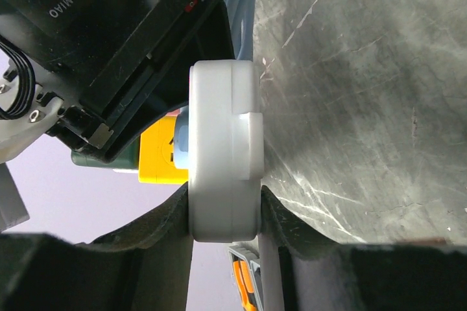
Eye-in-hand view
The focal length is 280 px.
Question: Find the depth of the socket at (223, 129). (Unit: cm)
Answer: Approx. 11.6 centimeters.

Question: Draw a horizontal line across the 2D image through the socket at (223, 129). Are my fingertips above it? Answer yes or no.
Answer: No.

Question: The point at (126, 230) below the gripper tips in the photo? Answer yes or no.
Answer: Yes.

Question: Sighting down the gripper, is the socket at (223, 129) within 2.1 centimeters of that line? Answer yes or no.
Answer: No.

